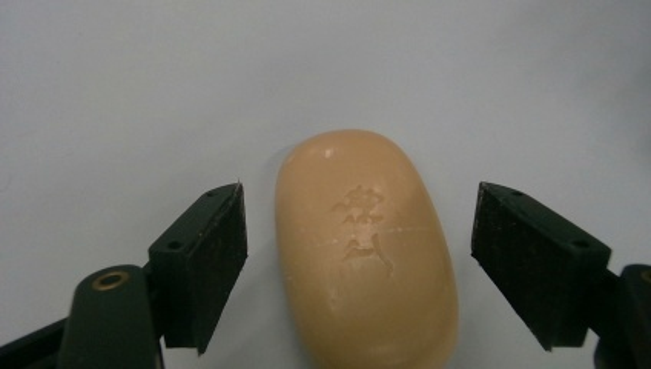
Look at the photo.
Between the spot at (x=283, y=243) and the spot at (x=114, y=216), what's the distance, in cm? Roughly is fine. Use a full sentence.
The direct distance between the spot at (x=283, y=243) and the spot at (x=114, y=216) works out to 7 cm.
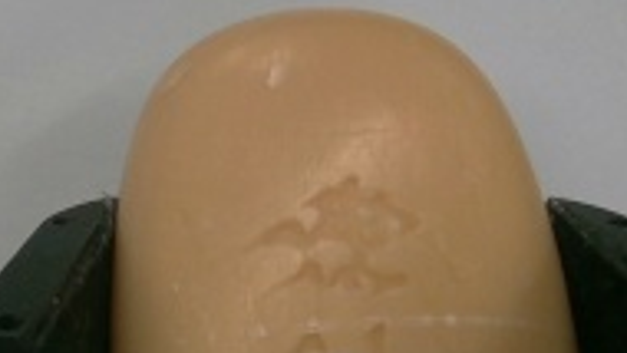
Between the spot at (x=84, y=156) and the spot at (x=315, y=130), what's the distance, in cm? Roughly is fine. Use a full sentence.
The direct distance between the spot at (x=84, y=156) and the spot at (x=315, y=130) works out to 9 cm.
